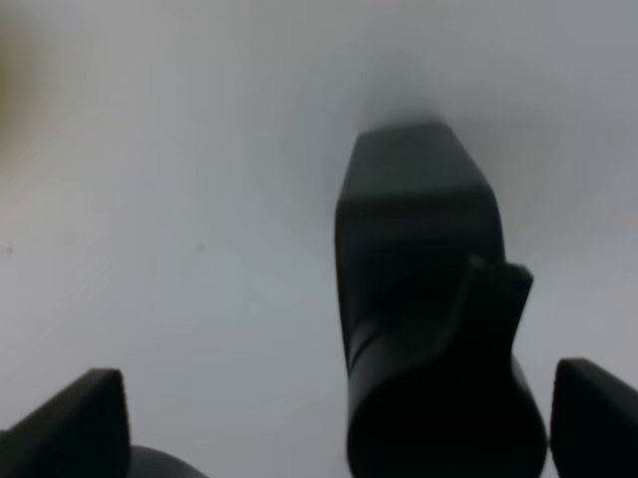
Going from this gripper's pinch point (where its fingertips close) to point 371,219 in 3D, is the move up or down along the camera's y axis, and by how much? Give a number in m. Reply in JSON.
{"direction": "up", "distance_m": 0.036}

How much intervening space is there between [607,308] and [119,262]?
0.637 ft

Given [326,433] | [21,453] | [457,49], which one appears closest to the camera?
[21,453]

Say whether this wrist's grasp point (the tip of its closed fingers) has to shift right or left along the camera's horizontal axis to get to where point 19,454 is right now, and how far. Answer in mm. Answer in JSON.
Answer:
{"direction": "left", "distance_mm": 47}

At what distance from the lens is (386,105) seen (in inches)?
8.56

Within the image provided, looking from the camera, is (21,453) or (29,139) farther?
(29,139)

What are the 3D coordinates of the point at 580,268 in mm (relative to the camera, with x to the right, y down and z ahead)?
(100, 9, 231)

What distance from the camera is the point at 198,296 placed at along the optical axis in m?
0.248

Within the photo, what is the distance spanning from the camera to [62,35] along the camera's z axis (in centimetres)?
21.8

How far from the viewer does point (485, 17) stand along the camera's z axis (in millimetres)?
206

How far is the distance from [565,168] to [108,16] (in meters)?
0.173

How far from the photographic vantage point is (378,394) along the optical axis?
10.2cm

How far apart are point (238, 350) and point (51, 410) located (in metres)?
0.157

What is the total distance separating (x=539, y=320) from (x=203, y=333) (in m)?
0.137

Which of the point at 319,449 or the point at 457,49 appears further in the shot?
the point at 319,449

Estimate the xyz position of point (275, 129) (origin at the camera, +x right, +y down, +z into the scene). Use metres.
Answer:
(-0.016, -0.042, 0.223)

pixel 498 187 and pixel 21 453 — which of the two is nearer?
pixel 21 453

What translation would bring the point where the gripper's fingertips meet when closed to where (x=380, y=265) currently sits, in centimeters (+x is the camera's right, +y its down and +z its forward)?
(0.8, -2.6, 0.2)

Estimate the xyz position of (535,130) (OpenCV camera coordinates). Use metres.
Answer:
(0.078, -0.040, 0.216)

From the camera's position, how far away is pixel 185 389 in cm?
26.3

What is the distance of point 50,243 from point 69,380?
0.209 feet

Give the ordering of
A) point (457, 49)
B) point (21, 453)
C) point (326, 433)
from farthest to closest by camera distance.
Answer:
point (326, 433), point (457, 49), point (21, 453)

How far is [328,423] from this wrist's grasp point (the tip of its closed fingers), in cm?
15.1

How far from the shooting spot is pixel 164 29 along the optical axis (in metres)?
0.215

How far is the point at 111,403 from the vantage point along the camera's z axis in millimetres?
112

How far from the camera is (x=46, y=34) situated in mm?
219

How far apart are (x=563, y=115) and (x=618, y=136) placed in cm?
2.1
